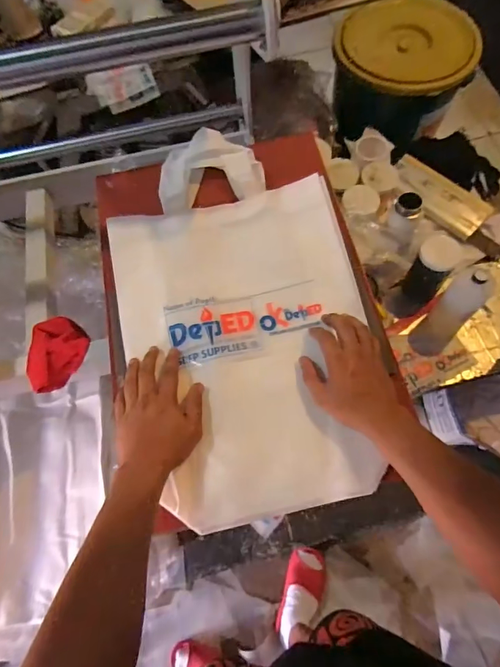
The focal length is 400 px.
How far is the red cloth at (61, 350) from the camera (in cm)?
71.0
